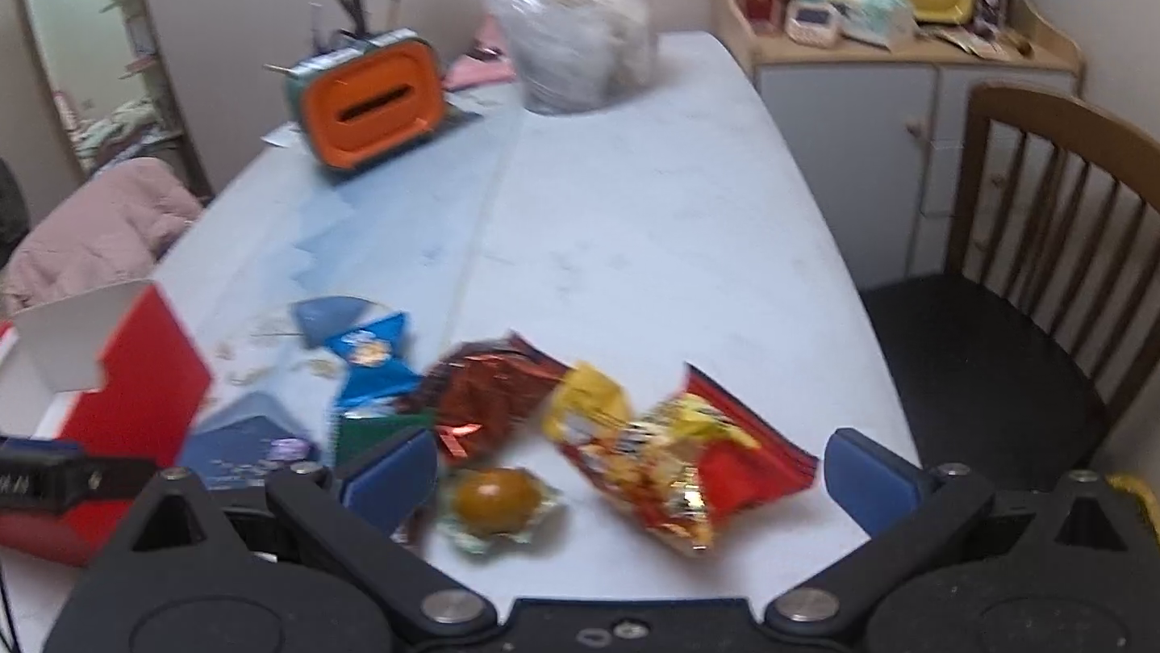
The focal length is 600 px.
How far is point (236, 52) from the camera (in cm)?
103.5
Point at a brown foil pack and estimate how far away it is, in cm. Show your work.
Location: (486, 386)
Edges: (447, 353), (516, 424)
Size in pixels = sqrt((516 - 447)^2 + (424 - 353)^2) = 99 px
Real size ≈ 5.7 cm
Depth = focal length * real size / size in pixels = 600 * 5.7 / 99 = 34.5 cm
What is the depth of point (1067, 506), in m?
0.069
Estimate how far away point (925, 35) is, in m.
0.845
